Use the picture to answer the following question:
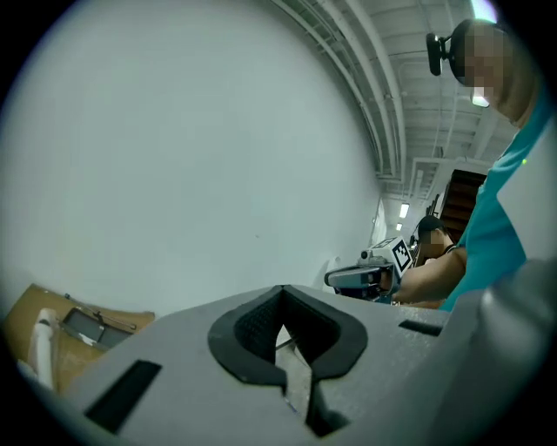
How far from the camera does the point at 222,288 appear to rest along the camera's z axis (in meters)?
0.56

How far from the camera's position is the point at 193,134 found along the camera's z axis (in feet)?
1.31

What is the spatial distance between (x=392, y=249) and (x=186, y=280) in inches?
26.44

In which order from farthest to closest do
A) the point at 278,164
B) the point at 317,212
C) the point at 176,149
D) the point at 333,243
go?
the point at 333,243 > the point at 317,212 > the point at 278,164 > the point at 176,149

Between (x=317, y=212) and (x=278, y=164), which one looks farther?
(x=317, y=212)

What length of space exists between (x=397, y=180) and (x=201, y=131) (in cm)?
293.7

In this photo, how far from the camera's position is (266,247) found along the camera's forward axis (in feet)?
2.36

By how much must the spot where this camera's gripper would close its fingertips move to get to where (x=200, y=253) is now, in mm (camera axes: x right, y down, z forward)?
(-333, 79, 376)

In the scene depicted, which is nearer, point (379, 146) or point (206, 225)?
point (206, 225)

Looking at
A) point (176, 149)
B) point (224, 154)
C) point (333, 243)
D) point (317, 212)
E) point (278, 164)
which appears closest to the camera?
point (176, 149)

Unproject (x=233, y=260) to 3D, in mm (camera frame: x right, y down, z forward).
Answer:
(-218, 182, 590)

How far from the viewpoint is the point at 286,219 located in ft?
2.62

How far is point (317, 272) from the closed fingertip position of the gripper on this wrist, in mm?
1137

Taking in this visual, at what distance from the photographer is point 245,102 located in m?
0.51

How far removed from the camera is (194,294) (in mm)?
470

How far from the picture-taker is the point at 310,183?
903 mm

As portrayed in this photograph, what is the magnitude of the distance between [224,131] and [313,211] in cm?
76.3

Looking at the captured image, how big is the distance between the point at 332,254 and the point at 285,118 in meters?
1.25

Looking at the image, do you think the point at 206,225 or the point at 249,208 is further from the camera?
the point at 249,208

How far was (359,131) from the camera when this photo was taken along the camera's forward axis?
1377 millimetres

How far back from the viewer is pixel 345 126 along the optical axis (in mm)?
1147

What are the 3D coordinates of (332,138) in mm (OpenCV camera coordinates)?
(478, -745, 1018)

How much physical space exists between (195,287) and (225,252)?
20.9 cm

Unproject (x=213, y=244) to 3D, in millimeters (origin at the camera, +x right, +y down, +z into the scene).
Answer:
(-281, 96, 521)

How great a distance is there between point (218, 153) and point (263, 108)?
382 mm

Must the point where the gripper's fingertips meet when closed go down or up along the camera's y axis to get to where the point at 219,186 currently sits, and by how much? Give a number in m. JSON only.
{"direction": "up", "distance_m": 0.200}

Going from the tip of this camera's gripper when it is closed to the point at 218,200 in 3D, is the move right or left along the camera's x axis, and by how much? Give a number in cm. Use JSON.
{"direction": "left", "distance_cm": 26.4}
